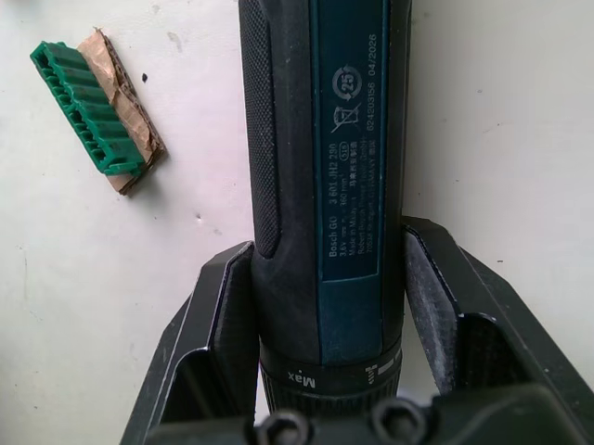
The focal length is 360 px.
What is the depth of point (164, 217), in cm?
12.2
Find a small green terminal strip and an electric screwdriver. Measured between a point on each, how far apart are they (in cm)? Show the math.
Small green terminal strip: at (62, 67), depth ≈ 10.8 cm
Electric screwdriver: at (327, 60), depth ≈ 6.4 cm
Difference in the image plane ≈ 8.0 cm
Depth difference = 10.8 − 6.4 = 4.4 cm
Total distance = √(difference in the image plane² + depth difference²) = √(8.0² + 4.4²) = 9.1 cm
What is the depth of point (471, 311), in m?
0.06
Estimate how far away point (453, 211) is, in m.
0.10
